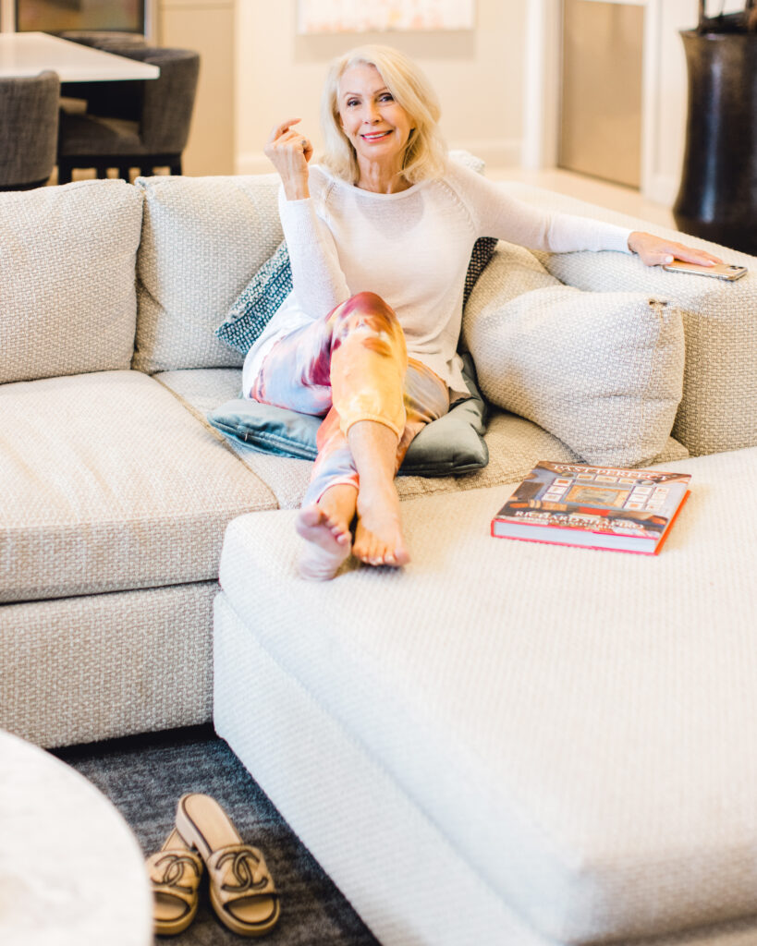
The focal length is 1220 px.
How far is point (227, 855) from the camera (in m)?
1.57
